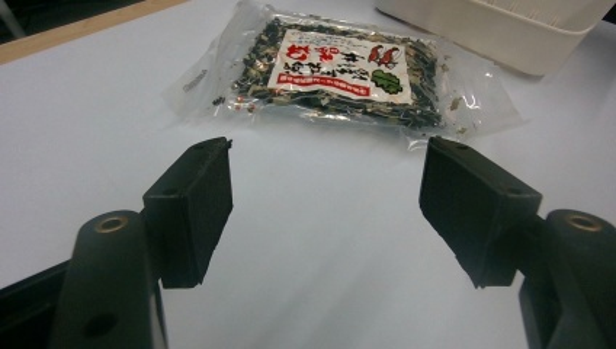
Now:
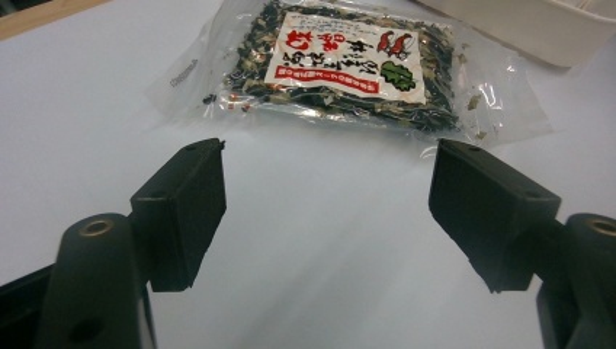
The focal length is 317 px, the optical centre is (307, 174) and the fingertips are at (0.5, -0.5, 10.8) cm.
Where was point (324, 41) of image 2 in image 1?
[321, 53]
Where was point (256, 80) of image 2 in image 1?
[260, 86]
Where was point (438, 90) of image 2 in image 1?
[423, 94]
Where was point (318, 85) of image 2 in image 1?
[316, 88]
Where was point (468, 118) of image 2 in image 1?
[450, 117]
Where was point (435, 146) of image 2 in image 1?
[422, 141]
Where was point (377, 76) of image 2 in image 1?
[368, 82]
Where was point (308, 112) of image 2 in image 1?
[307, 112]
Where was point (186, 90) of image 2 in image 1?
[197, 94]
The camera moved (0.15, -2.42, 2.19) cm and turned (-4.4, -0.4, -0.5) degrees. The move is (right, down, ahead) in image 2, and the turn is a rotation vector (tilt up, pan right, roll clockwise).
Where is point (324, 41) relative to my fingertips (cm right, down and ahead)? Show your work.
Same point in image 1: (321, 53)
Lens distortion: small
Corrected for the turn = (321, 53) rotated by (4.4, 0.4, 0.5) degrees = (325, 24)
Shift in y = 24 - 41 = -17 px
Pixels from centre = 24 - 174 = -150 px
Depth = (focal length * move down - pixels from centre * move ahead) / shift = (317 * (-2.42) - (-150) * 2.19) / (-17) = (-767.14 - (-328.5)) / (-17) = -438.64 / (-17) = 25.8 cm
Right of the camera = (x - centre x) * depth / focal length = (324 - 307) * 25.8 / 317 = 1.4 cm
Down from the camera = (y - centre y) * depth / focal length = (41 - 174) * 25.8 / 317 = -10.8 cm
From the fingertips = (right, down, depth) - fingertips = (1.4, -10.8, 25.8) - (0.5, -0.5, 10.8) = (0.9, -10.3, 15.0) cm
Would the fingertips close on that exact spot? no
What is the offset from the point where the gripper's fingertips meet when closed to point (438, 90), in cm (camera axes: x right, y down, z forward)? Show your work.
Same point in image 1: (423, 94)
Lens distortion: small
Corrected for the turn = (423, 94) rotated by (4.4, 0.4, 0.5) degrees = (429, 68)
Shift in y = 68 - 90 = -22 px
Pixels from centre = 68 - 174 = -106 px
Depth = (focal length * move down - pixels from centre * move ahead) / shift = (317 * (-2.42) - (-106) * 2.19) / (-22) = (-767.14 - (-232.14)) / (-22) = -535 / (-22) = 24.3 cm
Right of the camera = (x - centre x) * depth / focal length = (438 - 307) * 24.3 / 317 = 10.0 cm
Down from the camera = (y - centre y) * depth / focal length = (90 - 174) * 24.3 / 317 = -6.4 cm
From the fingertips = (right, down, depth) - fingertips = (10.0, -6.4, 24.3) - (0.5, -0.5, 10.8) = (9.5, -5.9, 13.5) cm
Would the fingertips close on that exact spot? no
